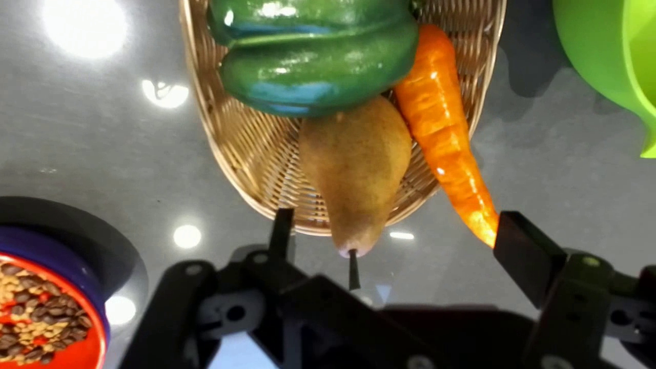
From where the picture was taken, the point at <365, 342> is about 76 mm away.
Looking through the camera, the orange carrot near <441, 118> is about 193 mm away.
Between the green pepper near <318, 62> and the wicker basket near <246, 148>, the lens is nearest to the green pepper.
